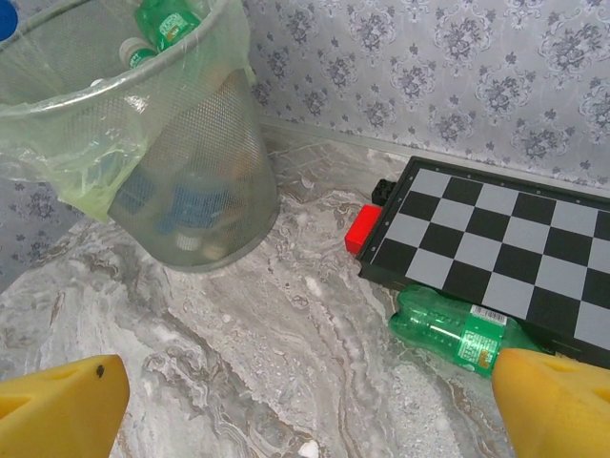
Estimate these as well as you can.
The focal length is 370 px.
Input: From the camera's viewpoint, would 'go left of the red block at pixel (363,224)' be a good hint for finding the green plastic bottle at pixel (467,334)?
Output: no
Input: In a mirror-image copy of this photo, is the red block at pixel (363,224) to the right or left of the green plastic bottle at pixel (467,334)?
Output: right
Input: If each half of the frame held a separate inventory, which half's inventory, right or left, would contain the black-and-white checkerboard at pixel (519,248)?
Output: right
Input: If you had to point to where the black-and-white checkerboard at pixel (519,248) is, would you point left or right of centre?
Output: right
